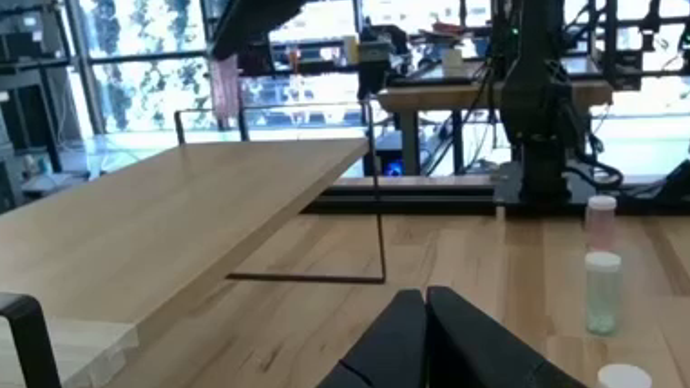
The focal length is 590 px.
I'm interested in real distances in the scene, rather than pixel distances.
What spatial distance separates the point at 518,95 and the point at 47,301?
1.892ft

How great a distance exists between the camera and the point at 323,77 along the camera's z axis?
3.813 metres

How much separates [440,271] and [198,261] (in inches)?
14.31

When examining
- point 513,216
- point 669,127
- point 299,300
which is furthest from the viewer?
point 669,127

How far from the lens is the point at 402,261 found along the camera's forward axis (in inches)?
24.93

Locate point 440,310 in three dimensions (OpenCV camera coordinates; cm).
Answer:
(1.5, 1.9, 9.2)

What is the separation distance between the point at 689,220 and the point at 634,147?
2796 millimetres

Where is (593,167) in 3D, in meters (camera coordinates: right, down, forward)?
(0.327, -0.034, 0.759)

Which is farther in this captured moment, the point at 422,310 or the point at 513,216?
the point at 513,216

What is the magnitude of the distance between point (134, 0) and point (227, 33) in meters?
4.186

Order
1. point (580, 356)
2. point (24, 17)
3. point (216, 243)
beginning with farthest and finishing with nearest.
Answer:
point (24, 17) → point (580, 356) → point (216, 243)

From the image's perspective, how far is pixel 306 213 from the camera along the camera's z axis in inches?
32.74

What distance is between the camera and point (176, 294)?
25.2 centimetres

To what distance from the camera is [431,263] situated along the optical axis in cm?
62.0

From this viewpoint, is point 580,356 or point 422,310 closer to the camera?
point 422,310

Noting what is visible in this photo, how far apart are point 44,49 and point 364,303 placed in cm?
440.8

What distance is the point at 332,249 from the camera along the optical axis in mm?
689

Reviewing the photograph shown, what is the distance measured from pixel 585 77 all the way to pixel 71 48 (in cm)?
368.4

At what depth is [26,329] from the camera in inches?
6.93

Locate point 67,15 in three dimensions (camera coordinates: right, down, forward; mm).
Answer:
(-1984, -1276, 4304)

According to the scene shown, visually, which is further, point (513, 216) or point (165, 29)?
point (165, 29)

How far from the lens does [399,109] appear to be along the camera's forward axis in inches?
83.96

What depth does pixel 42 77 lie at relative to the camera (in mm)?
4167
